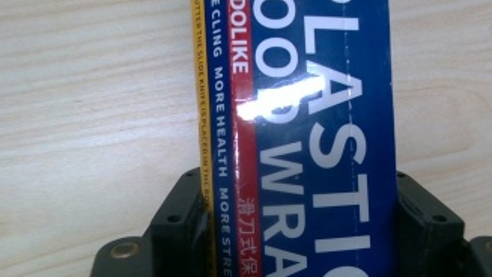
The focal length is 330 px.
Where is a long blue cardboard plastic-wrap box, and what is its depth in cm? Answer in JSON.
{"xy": [291, 45], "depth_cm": 7.6}
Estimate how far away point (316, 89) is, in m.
0.075
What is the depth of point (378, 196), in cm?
7.6
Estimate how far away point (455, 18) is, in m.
0.144
